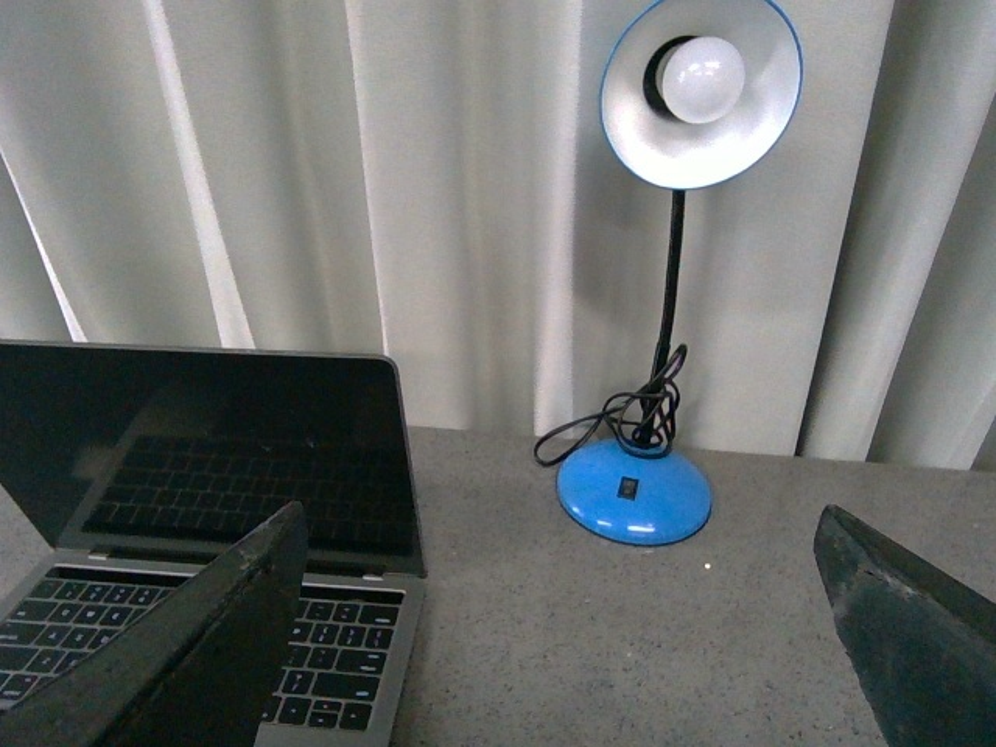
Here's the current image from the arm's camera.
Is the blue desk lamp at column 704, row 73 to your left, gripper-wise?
no

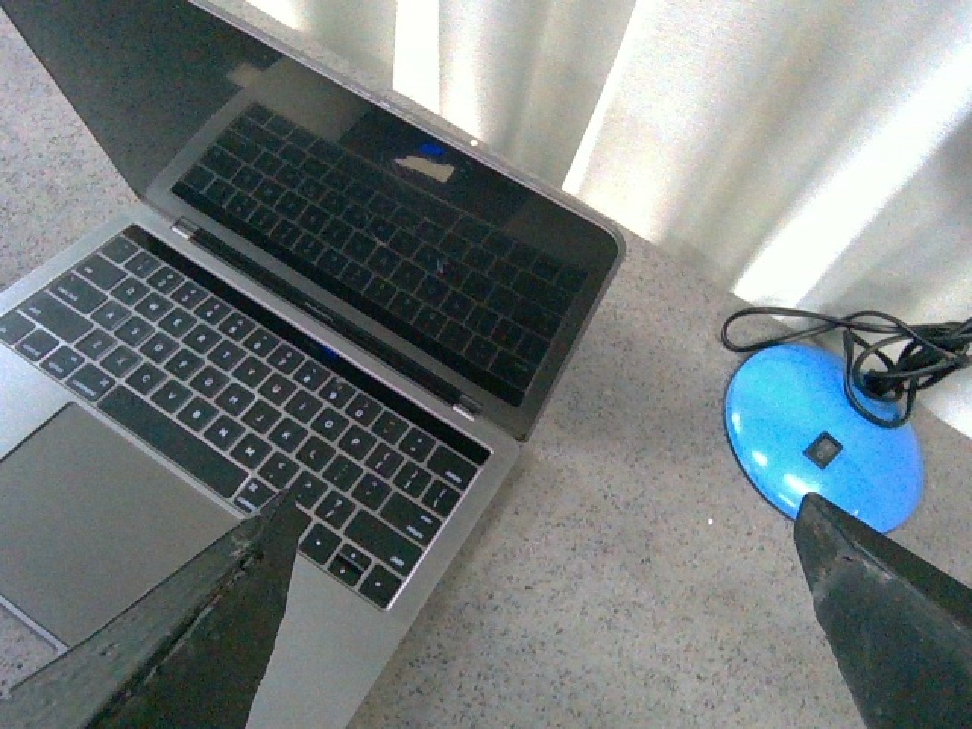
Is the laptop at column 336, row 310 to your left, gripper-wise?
yes

